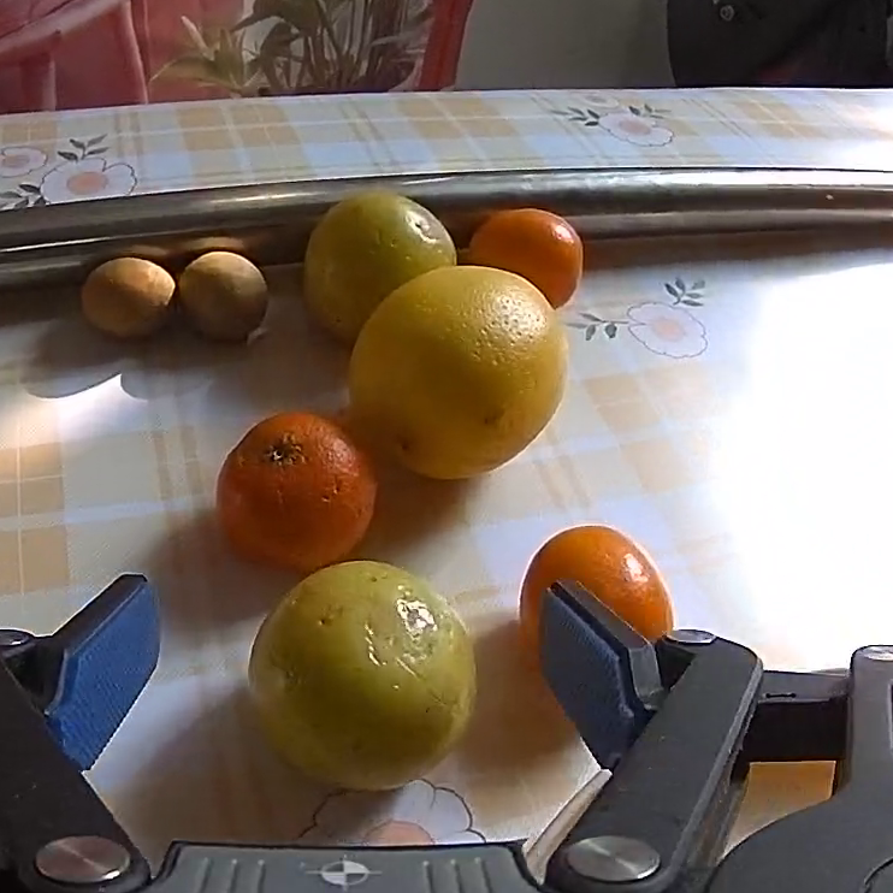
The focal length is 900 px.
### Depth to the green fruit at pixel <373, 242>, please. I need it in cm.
26 cm from the camera.

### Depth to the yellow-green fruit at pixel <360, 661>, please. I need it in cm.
16 cm from the camera.

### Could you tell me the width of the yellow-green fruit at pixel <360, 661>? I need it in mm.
45 mm wide.

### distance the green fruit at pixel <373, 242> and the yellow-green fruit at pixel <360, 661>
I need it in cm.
Around 14 cm.

